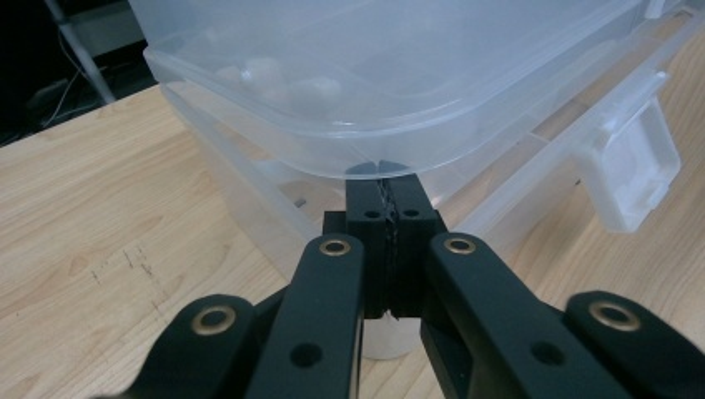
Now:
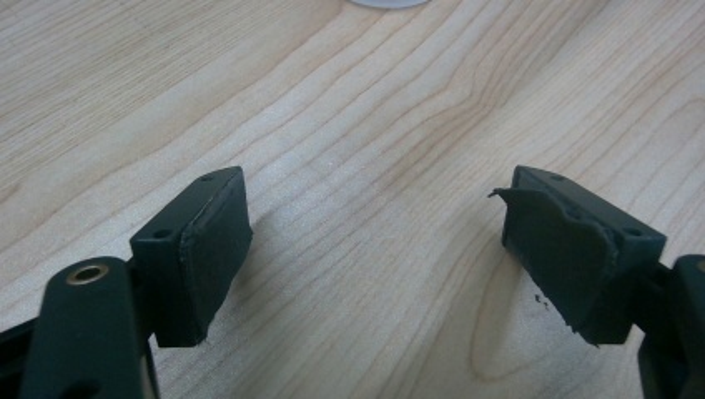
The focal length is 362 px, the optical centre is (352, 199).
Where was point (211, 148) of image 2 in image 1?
out of view
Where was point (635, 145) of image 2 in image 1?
out of view
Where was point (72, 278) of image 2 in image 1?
on the gripper
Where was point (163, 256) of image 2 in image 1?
on the gripper
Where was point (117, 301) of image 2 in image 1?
on the gripper
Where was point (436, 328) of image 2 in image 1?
out of view
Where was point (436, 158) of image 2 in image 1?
out of view
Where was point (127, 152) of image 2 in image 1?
out of view
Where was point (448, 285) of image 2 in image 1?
out of view
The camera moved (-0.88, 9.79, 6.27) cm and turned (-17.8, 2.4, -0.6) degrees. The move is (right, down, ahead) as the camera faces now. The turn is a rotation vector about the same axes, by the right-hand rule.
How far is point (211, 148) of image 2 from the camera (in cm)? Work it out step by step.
Same point in image 1: out of view, so can't triangulate
Depth ~ 11.9 cm
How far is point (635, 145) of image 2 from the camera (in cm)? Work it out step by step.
Same point in image 1: out of view, so can't triangulate
Depth ~ 12.1 cm
